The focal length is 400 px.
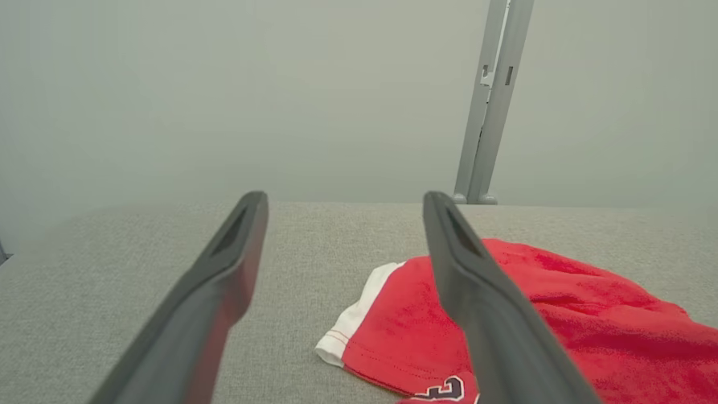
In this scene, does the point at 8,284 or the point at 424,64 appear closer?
the point at 8,284

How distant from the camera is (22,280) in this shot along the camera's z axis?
1.093 ft

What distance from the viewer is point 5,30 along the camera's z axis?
1.928ft

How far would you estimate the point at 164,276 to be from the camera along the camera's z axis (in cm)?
33.8

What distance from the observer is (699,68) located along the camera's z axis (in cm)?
73.1

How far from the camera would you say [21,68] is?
0.62 meters

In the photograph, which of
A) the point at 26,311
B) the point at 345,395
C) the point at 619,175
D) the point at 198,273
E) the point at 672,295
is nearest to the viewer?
the point at 198,273

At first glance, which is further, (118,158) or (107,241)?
(118,158)

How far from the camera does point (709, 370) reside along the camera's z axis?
22.4 centimetres

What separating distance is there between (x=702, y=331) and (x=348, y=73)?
585mm

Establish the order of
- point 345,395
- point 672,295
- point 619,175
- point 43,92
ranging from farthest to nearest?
point 619,175 > point 43,92 > point 672,295 > point 345,395

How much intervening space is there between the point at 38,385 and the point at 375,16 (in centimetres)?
63.9

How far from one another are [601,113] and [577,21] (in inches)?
7.21

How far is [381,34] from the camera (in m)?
0.66

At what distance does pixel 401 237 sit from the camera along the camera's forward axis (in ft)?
1.37

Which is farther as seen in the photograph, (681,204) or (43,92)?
(681,204)

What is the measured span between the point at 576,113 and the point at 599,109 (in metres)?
0.04

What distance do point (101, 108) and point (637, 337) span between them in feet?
2.62

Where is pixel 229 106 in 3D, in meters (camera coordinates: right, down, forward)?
(-0.233, -0.174, 0.691)

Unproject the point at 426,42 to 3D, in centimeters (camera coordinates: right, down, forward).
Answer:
(11.9, -27.7, 67.4)

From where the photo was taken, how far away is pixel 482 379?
0.07 m

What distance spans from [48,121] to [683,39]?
1162 millimetres

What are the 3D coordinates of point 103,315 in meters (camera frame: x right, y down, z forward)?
(-0.200, 0.090, 0.296)
